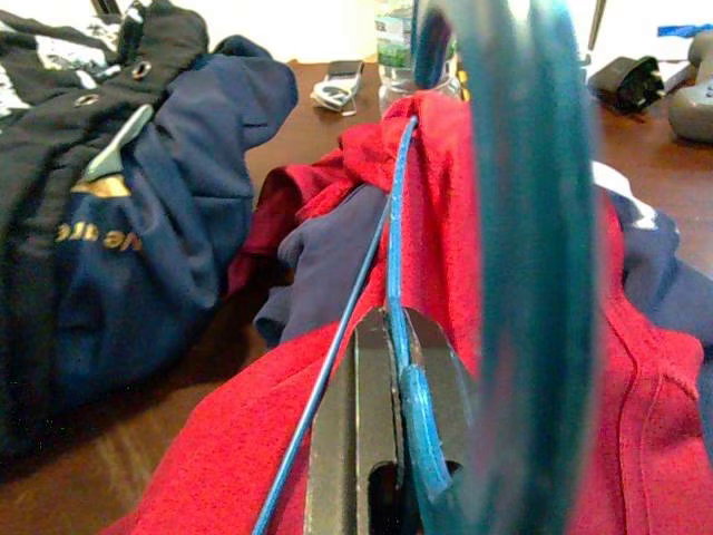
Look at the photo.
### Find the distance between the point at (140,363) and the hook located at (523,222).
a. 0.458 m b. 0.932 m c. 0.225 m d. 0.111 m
c

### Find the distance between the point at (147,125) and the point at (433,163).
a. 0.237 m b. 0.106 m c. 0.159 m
c

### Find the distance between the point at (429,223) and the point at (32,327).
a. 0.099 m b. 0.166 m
b

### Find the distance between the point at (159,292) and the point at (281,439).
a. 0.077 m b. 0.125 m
b

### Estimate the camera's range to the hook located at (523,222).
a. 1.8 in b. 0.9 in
a

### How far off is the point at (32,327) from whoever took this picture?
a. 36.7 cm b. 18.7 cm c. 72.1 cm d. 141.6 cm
b

